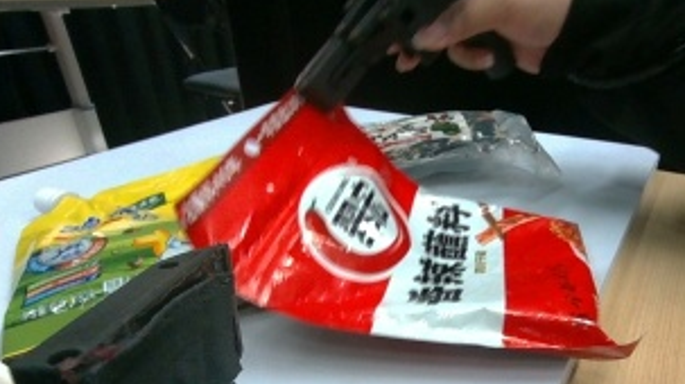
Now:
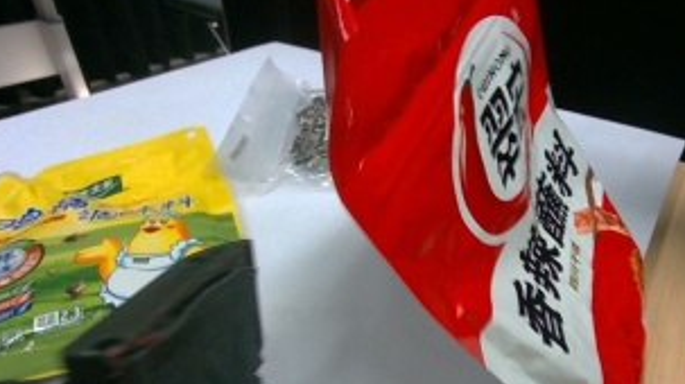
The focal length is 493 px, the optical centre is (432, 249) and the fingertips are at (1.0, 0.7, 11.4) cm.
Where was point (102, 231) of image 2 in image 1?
[153, 225]
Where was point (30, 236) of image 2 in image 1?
[93, 233]
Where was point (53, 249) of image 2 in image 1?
[114, 238]
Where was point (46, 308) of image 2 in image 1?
[112, 275]
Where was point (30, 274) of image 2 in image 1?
[97, 255]
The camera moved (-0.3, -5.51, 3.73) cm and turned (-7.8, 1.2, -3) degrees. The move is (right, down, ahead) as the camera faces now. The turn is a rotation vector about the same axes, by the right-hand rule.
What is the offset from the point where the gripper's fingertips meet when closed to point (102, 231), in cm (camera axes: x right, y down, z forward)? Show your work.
Match in image 1: (153, 225)
Lens distortion: small
Without the rotation = (153, 225) rotated by (7.8, -1.2, 3) degrees = (137, 141)
Shift in y = 141 - 231 = -90 px
Pixels from centre = 141 - 249 = -108 px
Depth = (focal length × move down - pixels from centre × move ahead) / shift = (493 × (-5.51) - (-108) × 3.73) / (-90) = (-2716.43 - (-402.84)) / (-90) = -2313.59 / (-90) = 25.7 cm
Right of the camera = (x - centre x) × depth / focal length = (102 - 432) × 25.7 / 493 = -17.2 cm
Down from the camera = (y - centre y) × depth / focal length = (231 - 249) × 25.7 / 493 = -0.9 cm
Offset = (right, down, depth) - fingertips = (-17.2, -0.9, 25.7) - (1.0, 0.7, 11.4) = (-18.2, -1.6, 14.3) cm
If I closed now, would that point be between the fingertips? no
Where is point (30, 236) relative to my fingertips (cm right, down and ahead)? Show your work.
Match in image 1: (93, 233)
Lens distortion: small
Without the rotation = (93, 233) rotated by (7.8, -1.2, 3) degrees = (75, 146)
Shift in y = 146 - 236 = -90 px
Pixels from centre = 146 - 249 = -103 px
Depth = (focal length × move down - pixels from centre × move ahead) / shift = (493 × (-5.51) - (-103) × 3.73) / (-90) = (-2716.43 - (-384.19)) / (-90) = -2332.24 / (-90) = 25.9 cm
Right of the camera ≈ -21.4 cm
Down from the camera ≈ -0.7 cm
Offset = (right, down, depth) - fingertips = (-21.4, -0.7, 25.9) - (1.0, 0.7, 11.4) = (-22.4, -1.4, 14.5) cm
If I closed now, would that point be between the fingertips? no
